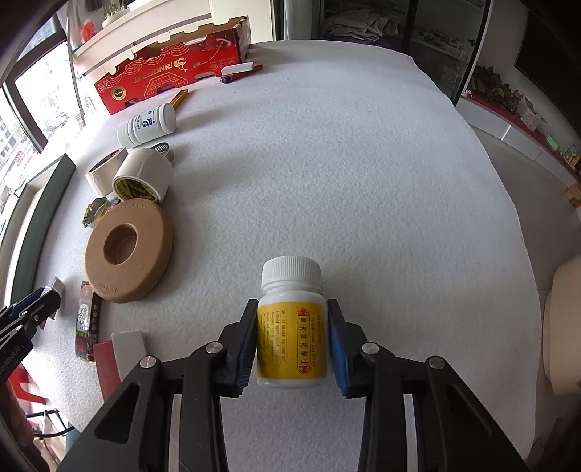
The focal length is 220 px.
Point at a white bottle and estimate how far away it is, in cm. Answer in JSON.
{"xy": [291, 346], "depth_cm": 8.5}
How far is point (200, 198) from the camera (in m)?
0.16
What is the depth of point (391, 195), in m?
0.16
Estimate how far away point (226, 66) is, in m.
0.26
